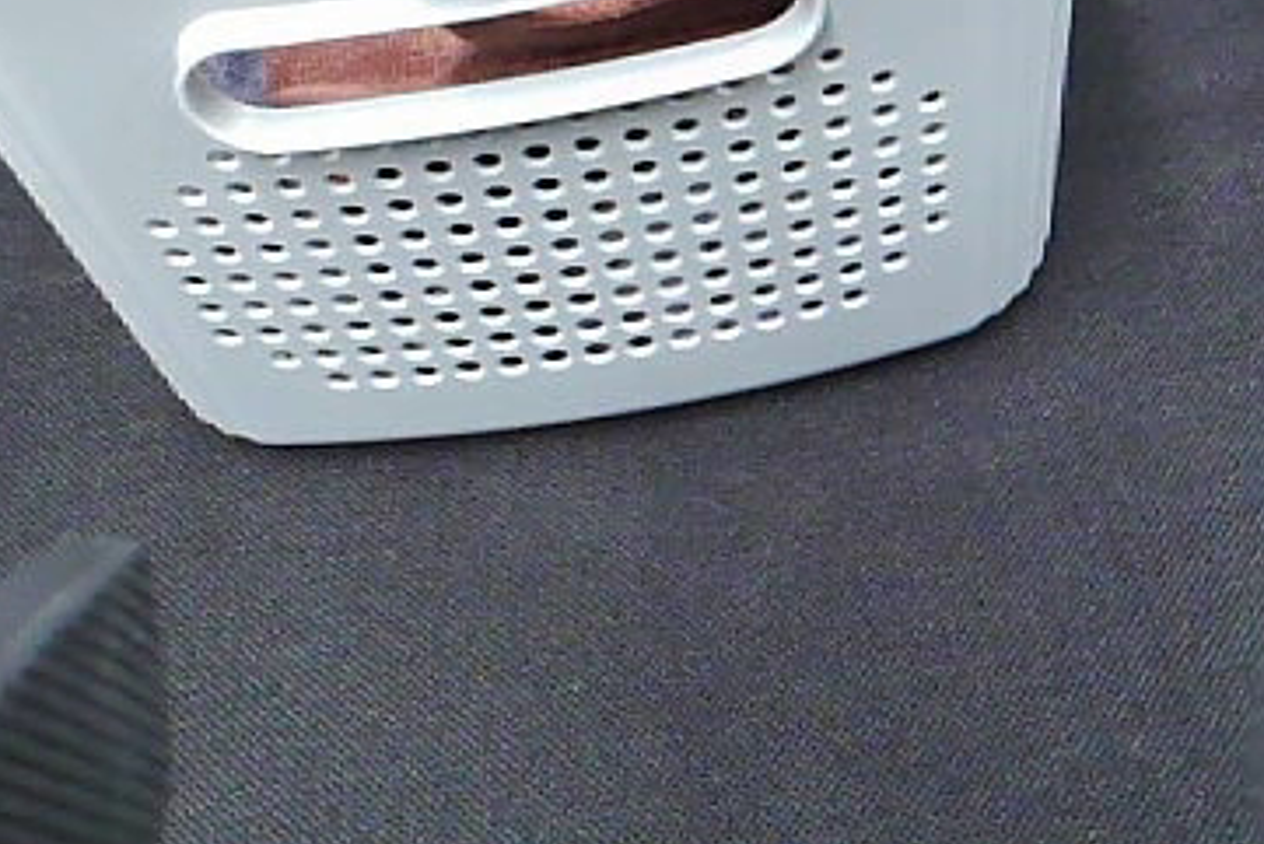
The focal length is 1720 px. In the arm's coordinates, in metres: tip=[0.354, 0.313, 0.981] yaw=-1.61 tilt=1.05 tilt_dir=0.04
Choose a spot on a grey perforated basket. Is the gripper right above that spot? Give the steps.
Grey perforated basket: at (610, 190)
Where the gripper would land: below the image
Offset right in the image ~ -0.038 m
Offset up in the image ~ 0.179 m
Image right, in the arm's axes = (cos(yaw), sin(yaw)) = (cos(-1.61), sin(-1.61)) = (-0.039, -0.999)
Image up, in the arm's axes = (-sin(yaw), cos(yaw)) = (0.999, -0.039)
Move = offset right * image right + offset up * image up = -0.038 * (-0.039, -0.999) + 0.179 * (0.999, -0.039) = (0.180, 0.031) m
Goal = tip + move = (0.354, 0.313) + (0.180, 0.031) = (0.534, 0.344) m
Distance to move = sqrt(0.180**2 + 0.031**2) = 0.183 m
Lined up (within 0.02 m)? 0.183 >= 0.02, so no
